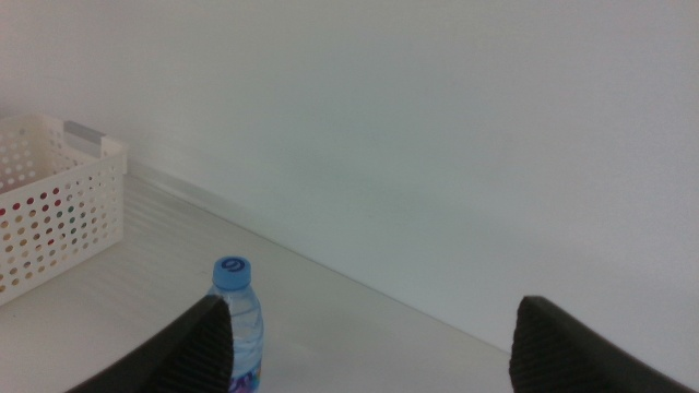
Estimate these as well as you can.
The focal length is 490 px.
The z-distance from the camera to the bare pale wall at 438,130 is 21.7 inches.
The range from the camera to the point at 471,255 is 23.1 inches.
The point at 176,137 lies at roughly 30.5 inches from the camera.
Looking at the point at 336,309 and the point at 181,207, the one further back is the point at 181,207.
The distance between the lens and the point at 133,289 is 24.1 inches.
